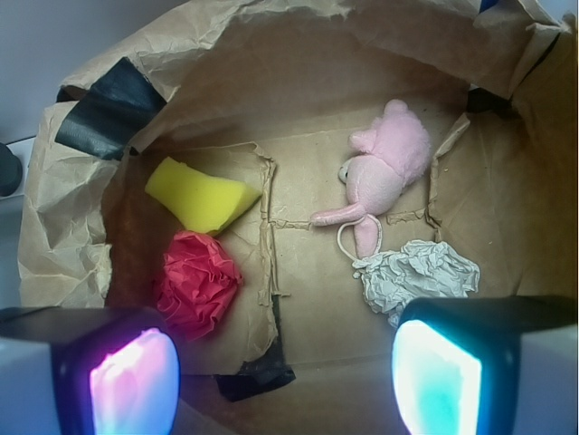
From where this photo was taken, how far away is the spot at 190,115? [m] 0.196 meters.
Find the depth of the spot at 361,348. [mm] 191 millimeters.
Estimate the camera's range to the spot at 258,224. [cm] 20.0 centimeters.
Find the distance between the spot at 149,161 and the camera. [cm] 20.7 centimeters.
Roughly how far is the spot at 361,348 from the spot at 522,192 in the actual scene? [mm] 148 millimeters.
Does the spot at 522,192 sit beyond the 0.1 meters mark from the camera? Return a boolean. True
